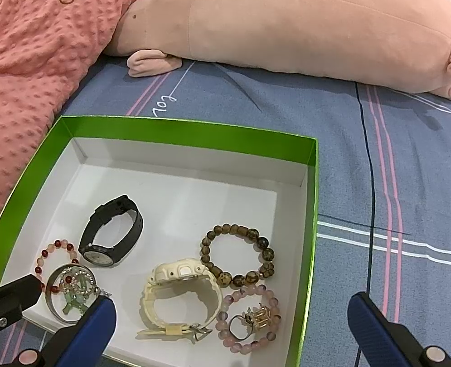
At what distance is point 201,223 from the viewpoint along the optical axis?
0.272 m

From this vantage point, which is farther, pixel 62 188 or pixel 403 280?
pixel 62 188

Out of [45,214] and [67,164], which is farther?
[67,164]

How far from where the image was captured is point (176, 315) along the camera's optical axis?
0.721ft

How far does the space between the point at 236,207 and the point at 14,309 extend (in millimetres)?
219

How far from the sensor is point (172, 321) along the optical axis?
0.711 ft

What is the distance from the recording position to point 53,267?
246mm

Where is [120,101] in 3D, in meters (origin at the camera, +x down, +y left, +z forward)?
(-0.130, 0.162, 0.400)

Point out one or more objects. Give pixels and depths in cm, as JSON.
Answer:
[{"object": "bed", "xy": [433, 212], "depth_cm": 26.9}, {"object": "pink pillow", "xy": [302, 8], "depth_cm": 32.3}]

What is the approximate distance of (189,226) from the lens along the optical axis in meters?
0.270

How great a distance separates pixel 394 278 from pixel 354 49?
0.304m

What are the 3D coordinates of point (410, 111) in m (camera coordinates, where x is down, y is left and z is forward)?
(-0.127, -0.302, 0.378)

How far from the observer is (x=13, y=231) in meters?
0.219

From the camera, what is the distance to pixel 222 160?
283mm

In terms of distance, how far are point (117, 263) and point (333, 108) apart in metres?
0.344

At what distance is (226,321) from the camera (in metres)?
0.215

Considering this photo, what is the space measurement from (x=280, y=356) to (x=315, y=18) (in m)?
0.400

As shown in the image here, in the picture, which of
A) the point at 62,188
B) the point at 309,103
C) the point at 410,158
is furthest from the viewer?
the point at 309,103
